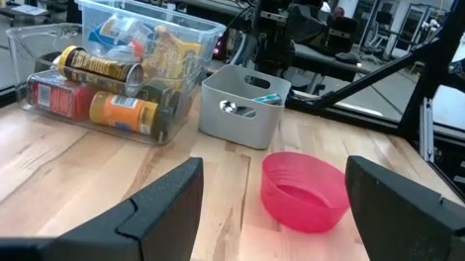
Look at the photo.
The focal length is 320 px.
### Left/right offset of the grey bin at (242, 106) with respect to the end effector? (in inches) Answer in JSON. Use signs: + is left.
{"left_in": 0.7}

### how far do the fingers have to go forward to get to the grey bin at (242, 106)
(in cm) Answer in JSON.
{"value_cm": 40.2}

